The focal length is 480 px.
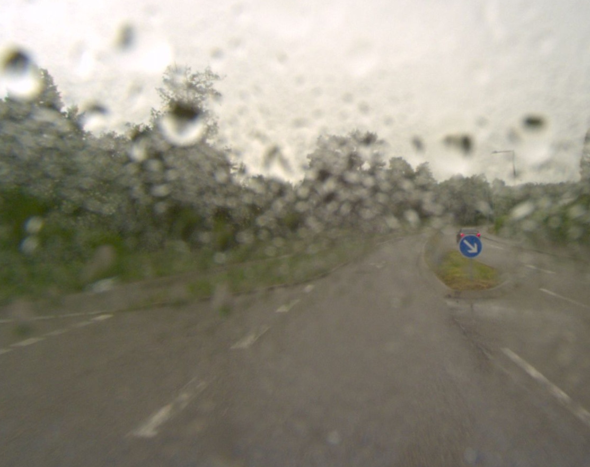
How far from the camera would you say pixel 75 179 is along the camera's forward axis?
75.0 ft

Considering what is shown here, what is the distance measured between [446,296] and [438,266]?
8297mm

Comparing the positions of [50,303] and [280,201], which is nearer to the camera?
[50,303]

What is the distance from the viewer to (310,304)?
11.2 meters

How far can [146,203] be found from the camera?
3118cm

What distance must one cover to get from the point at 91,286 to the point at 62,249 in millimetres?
3655

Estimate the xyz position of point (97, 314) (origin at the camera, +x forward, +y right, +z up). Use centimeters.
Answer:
(1071, -402, -171)

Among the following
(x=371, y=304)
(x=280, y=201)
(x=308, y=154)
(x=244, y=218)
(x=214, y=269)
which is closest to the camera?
(x=371, y=304)

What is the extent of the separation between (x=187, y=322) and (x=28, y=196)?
1489 centimetres

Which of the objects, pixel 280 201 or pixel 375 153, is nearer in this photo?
pixel 280 201

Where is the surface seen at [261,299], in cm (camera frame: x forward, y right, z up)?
(1255, -75, -169)

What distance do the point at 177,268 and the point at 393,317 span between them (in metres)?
11.4

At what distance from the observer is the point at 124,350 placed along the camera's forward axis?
24.6ft

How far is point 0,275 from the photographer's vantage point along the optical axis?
15.2m

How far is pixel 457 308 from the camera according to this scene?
997 cm

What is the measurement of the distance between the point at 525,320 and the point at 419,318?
1.89 metres

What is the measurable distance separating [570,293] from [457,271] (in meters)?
5.23

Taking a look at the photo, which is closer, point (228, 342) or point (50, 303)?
point (228, 342)

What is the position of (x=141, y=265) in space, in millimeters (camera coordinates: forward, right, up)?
(18099, -5301, -1150)

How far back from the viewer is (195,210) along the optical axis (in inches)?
929

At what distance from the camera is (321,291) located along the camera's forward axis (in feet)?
44.4

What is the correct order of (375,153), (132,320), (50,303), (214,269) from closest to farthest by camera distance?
1. (132,320)
2. (50,303)
3. (214,269)
4. (375,153)

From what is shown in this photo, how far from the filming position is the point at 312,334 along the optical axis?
801cm
